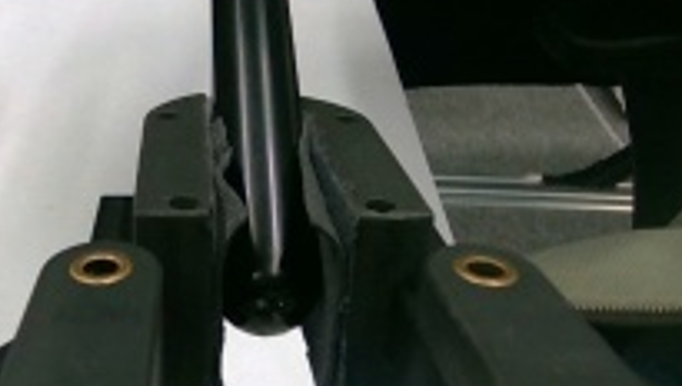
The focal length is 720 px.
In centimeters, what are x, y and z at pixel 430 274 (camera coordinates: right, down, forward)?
(0.9, 0.8, 7.8)

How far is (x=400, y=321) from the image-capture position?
0.08 metres

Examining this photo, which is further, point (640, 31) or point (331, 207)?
point (640, 31)

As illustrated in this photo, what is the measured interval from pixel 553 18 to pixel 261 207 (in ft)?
1.45

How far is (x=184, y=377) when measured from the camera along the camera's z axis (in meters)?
0.08

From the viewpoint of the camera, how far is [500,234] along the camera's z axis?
141.0 cm

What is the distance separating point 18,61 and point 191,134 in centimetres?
32.8

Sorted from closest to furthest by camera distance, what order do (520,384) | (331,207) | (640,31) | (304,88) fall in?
(520,384) → (331,207) → (304,88) → (640,31)

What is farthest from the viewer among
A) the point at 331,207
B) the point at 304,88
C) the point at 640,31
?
the point at 640,31

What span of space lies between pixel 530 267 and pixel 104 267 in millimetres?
45

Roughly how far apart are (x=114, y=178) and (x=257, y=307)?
0.22m

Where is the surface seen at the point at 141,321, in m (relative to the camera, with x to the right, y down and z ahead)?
(-0.019, 0.012, 0.065)

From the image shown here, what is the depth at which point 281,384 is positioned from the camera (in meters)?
0.22

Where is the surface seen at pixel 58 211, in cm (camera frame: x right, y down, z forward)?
(-11.3, 0.7, 27.4)

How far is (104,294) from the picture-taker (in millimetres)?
68

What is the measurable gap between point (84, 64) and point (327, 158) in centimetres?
32.4

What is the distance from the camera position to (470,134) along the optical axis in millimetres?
1561

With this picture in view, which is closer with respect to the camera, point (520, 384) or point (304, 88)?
point (520, 384)

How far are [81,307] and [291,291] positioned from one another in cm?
3.2

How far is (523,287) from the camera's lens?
77 mm

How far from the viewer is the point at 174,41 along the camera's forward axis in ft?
1.34

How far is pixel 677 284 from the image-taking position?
0.28m
